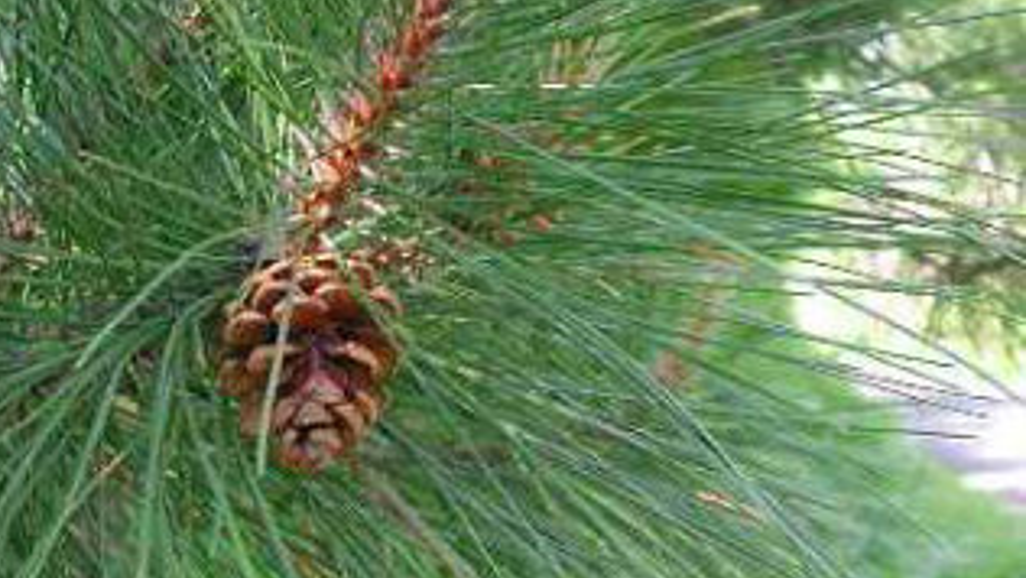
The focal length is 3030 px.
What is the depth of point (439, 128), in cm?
70.3
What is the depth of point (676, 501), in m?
0.762
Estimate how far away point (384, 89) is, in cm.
69.5
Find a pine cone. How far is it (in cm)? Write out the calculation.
Location: (310, 355)
Opposite edges: (300, 469), (319, 254)
Span in the image = sqrt((319 - 300)**2 + (469 - 254)**2) = 216 px
Real span ~ 4.8 cm
Depth = focal length * real span / span in the image = 3030 * 4.8 / 216 = 67.3 cm
